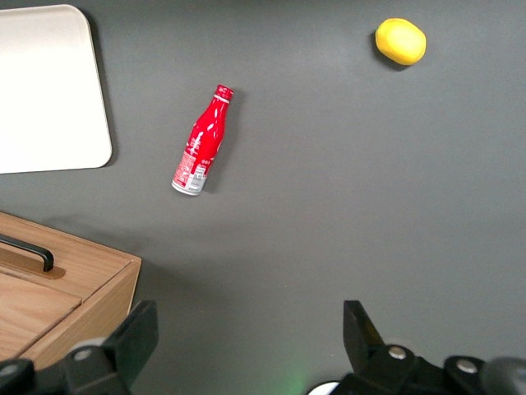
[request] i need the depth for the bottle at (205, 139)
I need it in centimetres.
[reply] about 50.9 cm
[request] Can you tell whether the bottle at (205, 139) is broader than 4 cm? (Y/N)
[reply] Y
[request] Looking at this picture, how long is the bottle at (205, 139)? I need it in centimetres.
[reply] about 18.5 cm
